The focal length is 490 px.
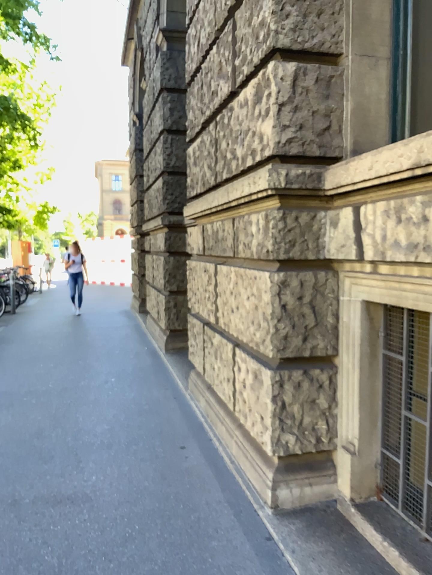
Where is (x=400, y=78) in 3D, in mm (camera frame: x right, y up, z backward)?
(926, 1047, -2451)

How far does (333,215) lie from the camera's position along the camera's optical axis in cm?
240

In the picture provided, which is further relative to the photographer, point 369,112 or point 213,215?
point 213,215

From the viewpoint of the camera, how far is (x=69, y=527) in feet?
8.15

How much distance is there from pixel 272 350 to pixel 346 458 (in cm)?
69

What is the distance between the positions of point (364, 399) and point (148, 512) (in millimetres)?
1293

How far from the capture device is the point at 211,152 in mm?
3457

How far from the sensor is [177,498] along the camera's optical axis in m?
2.72

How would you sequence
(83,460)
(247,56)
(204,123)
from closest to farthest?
(247,56) → (83,460) → (204,123)

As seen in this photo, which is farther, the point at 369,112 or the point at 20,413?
the point at 20,413

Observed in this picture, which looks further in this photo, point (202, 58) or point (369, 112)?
point (202, 58)

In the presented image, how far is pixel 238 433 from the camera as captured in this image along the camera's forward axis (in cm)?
308

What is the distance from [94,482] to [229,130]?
2320 mm

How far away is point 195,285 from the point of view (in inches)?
165

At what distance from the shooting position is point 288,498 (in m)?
2.55

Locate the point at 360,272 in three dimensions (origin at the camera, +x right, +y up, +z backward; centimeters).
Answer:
(66, 7, -226)

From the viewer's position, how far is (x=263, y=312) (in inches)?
99.9

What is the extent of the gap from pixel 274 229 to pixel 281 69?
0.76m

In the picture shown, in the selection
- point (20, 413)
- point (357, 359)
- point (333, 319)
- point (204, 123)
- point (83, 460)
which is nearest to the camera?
point (357, 359)

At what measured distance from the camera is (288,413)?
250cm

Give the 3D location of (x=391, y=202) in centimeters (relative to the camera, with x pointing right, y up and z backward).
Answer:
(70, 33, -194)

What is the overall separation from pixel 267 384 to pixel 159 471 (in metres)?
1.06

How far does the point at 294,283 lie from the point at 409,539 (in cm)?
124
